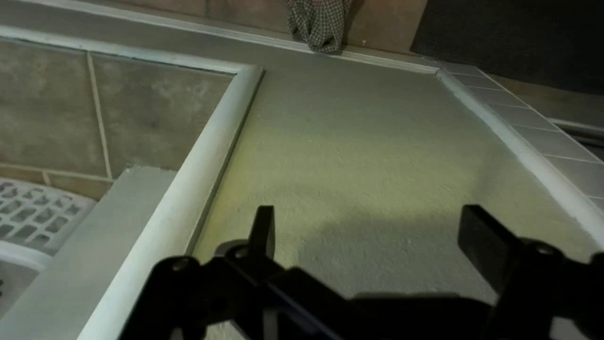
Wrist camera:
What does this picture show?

A black gripper is in front of a plain greenish-grey surface edged with pale trim, with tiles on either side, a cloth at the top and a white plastic item with holes at the left.

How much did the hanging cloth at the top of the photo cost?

Can't tell from the photo

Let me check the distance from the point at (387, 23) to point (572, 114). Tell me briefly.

Best guess: 66.5 cm.

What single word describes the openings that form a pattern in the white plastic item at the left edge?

Grid

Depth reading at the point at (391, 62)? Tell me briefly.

Close to 94.0 cm.

